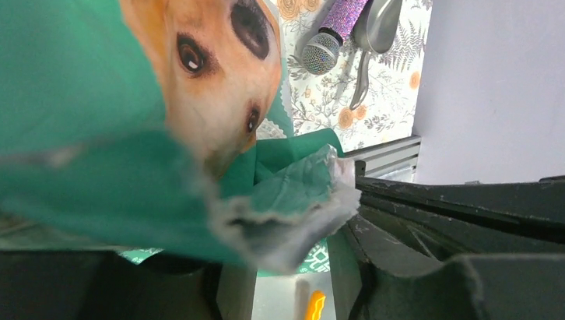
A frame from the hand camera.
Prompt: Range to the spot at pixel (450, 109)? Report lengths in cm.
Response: 70.1 centimetres

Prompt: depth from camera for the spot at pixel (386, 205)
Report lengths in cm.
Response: 14.0 centimetres

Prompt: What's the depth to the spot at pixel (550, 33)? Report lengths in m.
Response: 0.541 metres

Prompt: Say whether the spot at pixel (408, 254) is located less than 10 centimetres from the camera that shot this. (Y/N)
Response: Y

